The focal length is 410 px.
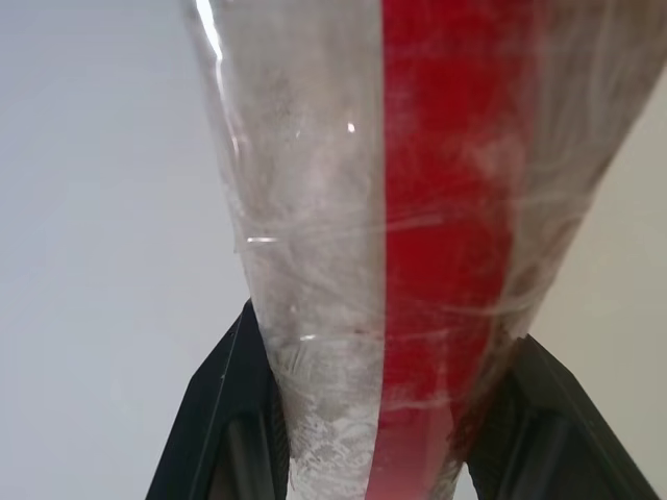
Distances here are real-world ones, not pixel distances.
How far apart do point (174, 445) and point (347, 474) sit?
0.03m

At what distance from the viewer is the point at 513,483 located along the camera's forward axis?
0.07 metres

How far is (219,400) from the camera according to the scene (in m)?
0.06

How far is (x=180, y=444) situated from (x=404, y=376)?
0.110ft

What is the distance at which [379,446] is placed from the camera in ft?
0.22

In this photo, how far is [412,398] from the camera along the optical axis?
0.198 feet

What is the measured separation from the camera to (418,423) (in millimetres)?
62

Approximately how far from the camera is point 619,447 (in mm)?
64

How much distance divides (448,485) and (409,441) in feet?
0.09

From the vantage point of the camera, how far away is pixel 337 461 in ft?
0.24

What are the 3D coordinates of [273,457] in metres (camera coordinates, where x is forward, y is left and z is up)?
(0.070, 0.011, -0.036)

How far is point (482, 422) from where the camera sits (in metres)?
0.07

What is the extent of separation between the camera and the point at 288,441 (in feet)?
0.25

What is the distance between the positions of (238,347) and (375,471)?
0.03 m

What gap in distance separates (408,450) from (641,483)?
0.03 m

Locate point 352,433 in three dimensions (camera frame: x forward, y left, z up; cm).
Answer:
(6.6, -0.3, -3.0)

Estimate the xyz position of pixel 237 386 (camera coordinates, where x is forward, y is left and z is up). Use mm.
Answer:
(64, 15, -21)
